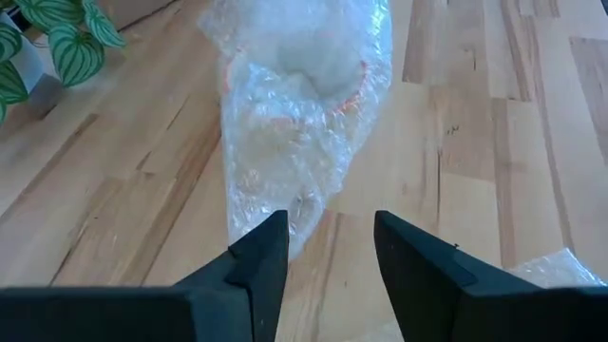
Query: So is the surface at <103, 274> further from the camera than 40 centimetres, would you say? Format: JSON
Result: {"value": false}
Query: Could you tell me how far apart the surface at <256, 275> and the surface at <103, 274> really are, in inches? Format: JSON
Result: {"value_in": 8.8}
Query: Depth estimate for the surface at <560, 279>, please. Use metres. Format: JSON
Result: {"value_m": 0.211}
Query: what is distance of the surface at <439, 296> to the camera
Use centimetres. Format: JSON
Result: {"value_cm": 6.4}
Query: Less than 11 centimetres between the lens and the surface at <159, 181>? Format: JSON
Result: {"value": false}
